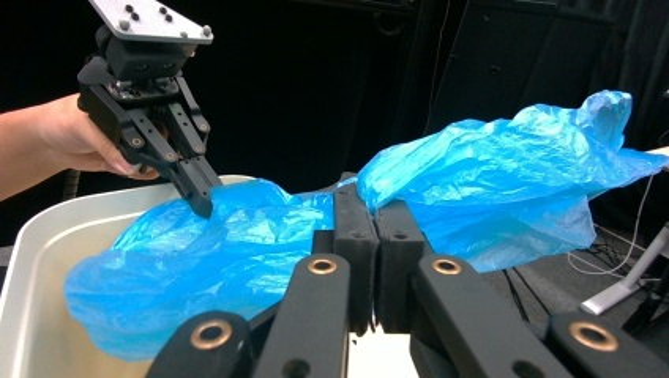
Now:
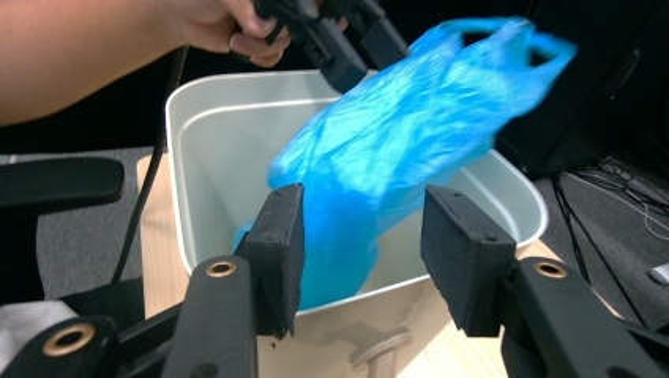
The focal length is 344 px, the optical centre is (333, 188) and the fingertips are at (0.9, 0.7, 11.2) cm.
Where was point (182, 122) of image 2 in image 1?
[45, 240]
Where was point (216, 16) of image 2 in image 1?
[90, 150]
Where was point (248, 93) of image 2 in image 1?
[115, 207]
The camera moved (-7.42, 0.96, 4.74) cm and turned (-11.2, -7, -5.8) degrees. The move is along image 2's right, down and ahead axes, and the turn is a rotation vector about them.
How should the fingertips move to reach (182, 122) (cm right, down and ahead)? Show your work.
Match in image 1: (45, 240)
Lens distortion: small
Without the rotation = (45, 240) rotated by (11.2, 7, 5.8) degrees = (111, 146)
Disparity in x = 111 - 182 = -71 px
Pixels from centre = 111 - 333 = -222 px
Depth = (focal length · move right - pixels from centre · move ahead) / disparity = (344 · (-7.42) - (-222) · 4.74) / (-71) = (-2552.48 - (-1052.28)) / (-71) = -1500.2 / (-71) = 21.1 cm
Right of the camera = (x - centre x) · depth / focal length = (182 - 333) · 21.1 / 344 = -9.3 cm
Down from the camera = (y - centre y) · depth / focal length = (122 - 188) · 21.1 / 344 = -4.0 cm
Offset = (right, down, depth) - fingertips = (-9.3, -4.0, 21.1) - (0.9, 0.7, 11.2) = (-10.2, -4.7, 9.9) cm
Between the fingers? no
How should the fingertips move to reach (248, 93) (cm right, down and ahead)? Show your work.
Match in image 1: (115, 207)
Lens distortion: small
Without the rotation = (115, 207) rotated by (11.2, 7, 5.8) degrees = (170, 121)
Disparity in x = 170 - 248 = -78 px
Pixels from centre = 170 - 333 = -163 px
Depth = (focal length · move right - pixels from centre · move ahead) / disparity = (344 · (-7.42) - (-163) · 4.74) / (-78) = (-2552.48 - (-772.62)) / (-78) = -1779.86 / (-78) = 22.8 cm
Right of the camera = (x - centre x) · depth / focal length = (248 - 333) · 22.8 / 344 = -5.6 cm
Down from the camera = (y - centre y) · depth / focal length = (93 - 188) · 22.8 / 344 = -6.3 cm
Offset = (right, down, depth) - fingertips = (-5.6, -6.3, 22.8) - (0.9, 0.7, 11.2) = (-6.5, -7.0, 11.6) cm
Between the fingers? no
